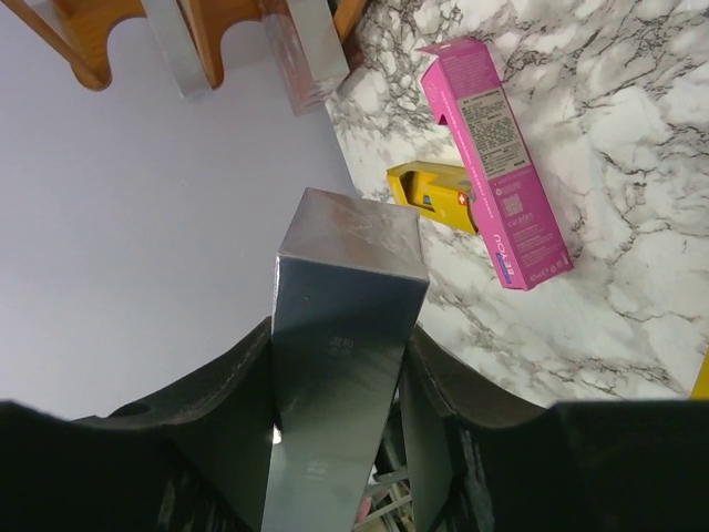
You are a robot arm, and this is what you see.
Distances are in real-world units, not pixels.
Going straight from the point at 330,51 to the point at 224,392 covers 43.8 cm.
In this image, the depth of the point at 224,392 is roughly 8.3 cm.
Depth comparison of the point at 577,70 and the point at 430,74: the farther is the point at 430,74.
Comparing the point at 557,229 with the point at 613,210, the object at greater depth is the point at 557,229.
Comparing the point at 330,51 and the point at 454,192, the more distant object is the point at 330,51.
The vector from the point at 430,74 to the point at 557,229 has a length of 13.1 cm.
